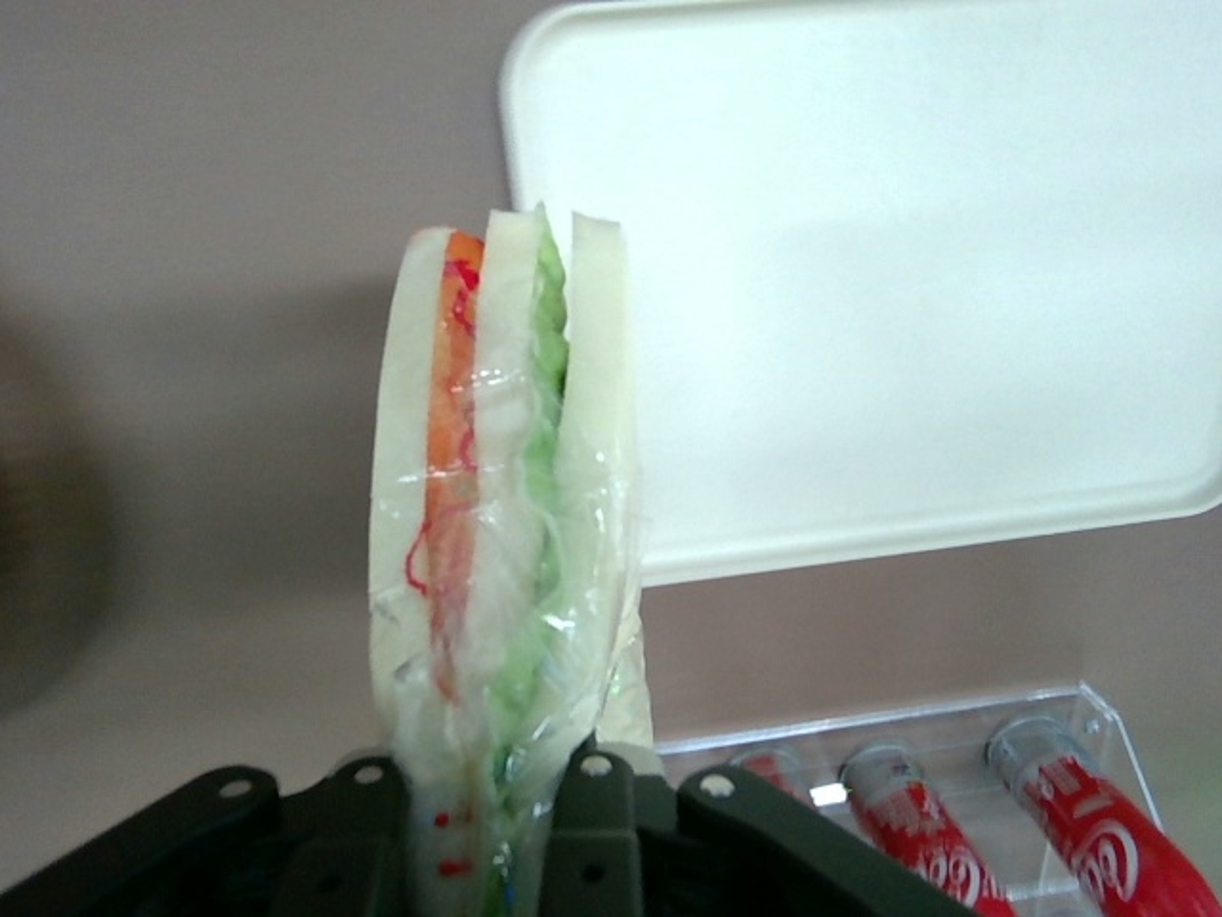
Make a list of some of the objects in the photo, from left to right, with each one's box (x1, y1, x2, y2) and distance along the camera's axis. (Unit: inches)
- white rectangular tray: [502, 0, 1222, 585], 13.9 in
- red soda can: [729, 745, 813, 808], 18.0 in
- red soda can: [840, 743, 1016, 917], 16.9 in
- red soda can: [985, 716, 1222, 917], 14.6 in

